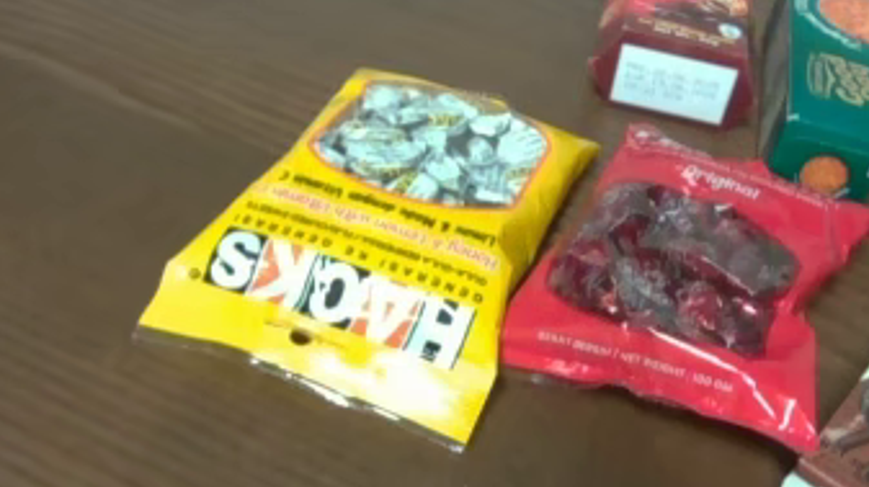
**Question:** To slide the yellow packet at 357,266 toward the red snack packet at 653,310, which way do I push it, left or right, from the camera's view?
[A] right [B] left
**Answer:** A

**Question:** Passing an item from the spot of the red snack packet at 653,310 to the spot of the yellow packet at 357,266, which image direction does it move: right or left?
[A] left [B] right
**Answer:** A

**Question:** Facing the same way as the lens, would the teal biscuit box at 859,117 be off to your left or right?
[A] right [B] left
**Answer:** A

